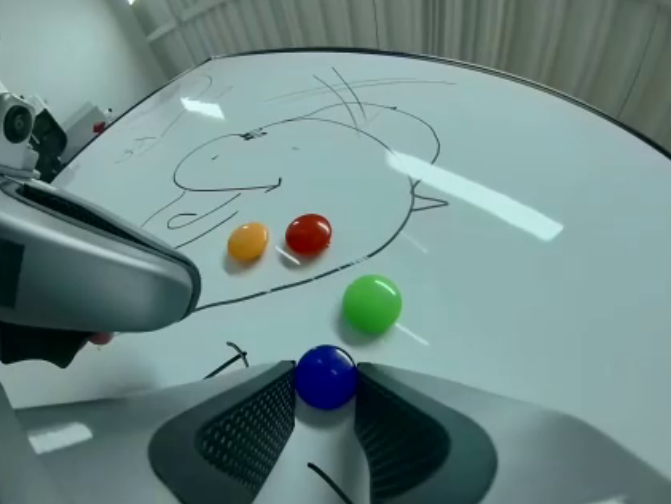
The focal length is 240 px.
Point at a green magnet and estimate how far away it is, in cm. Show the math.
Location: (372, 305)
Edge pixels: (350, 326), (393, 283)
Span in the image = √((393 − 350)² + (326 − 283)²) = 61 px
Real span ≈ 3.0 cm
Distance from the camera = focal length × real span ÷ span in the image = 240 × 3.0 ÷ 61 = 11.8 cm
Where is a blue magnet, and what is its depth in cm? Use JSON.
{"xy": [325, 375], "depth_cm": 10.3}
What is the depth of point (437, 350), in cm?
10.5
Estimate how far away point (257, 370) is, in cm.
9.4
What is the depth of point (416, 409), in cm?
6.1
